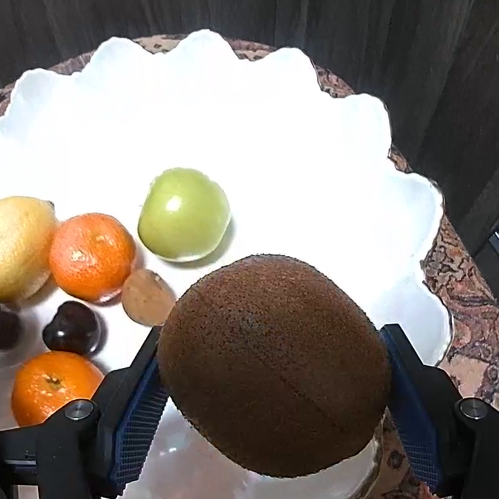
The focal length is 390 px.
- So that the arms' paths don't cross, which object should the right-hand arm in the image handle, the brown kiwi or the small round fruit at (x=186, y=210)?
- the brown kiwi
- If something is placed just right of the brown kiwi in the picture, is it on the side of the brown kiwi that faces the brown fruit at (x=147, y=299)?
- no
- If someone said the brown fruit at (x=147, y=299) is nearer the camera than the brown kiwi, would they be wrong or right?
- wrong
